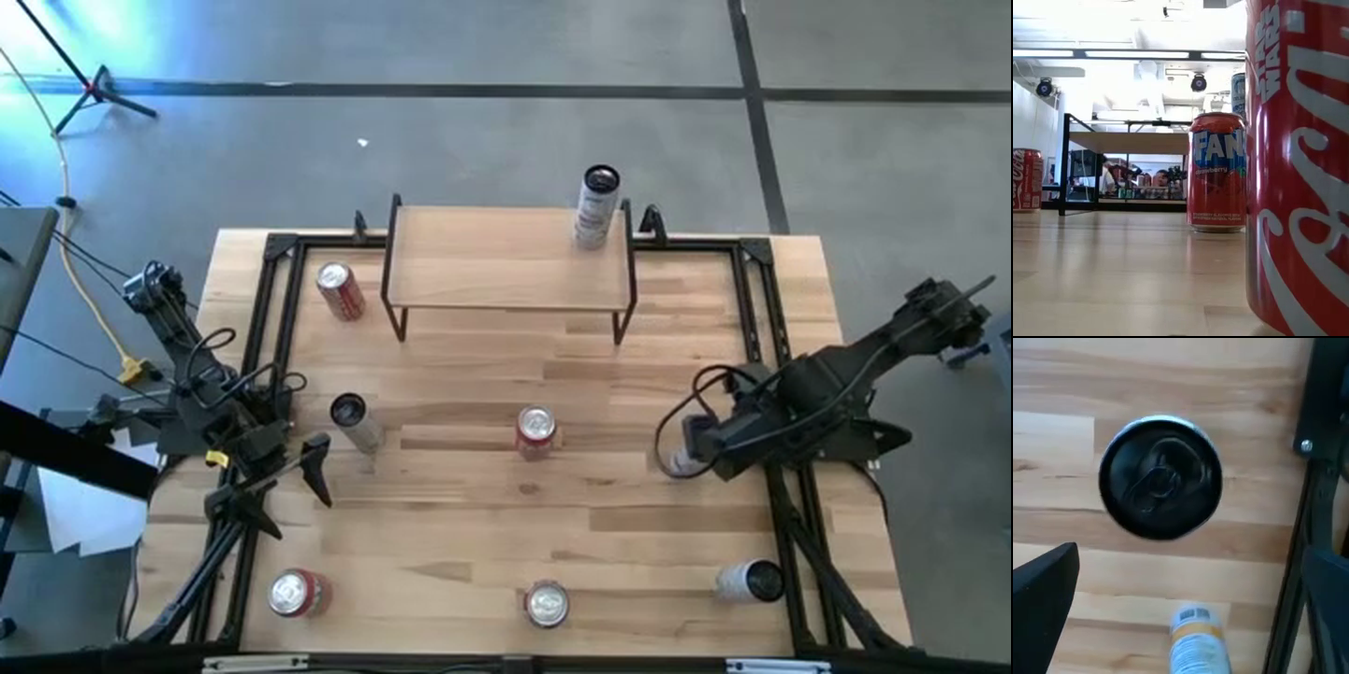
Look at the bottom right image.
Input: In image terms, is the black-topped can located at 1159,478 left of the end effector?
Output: yes
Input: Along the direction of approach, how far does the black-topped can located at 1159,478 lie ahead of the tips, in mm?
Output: About 32 millimeters along the axis.
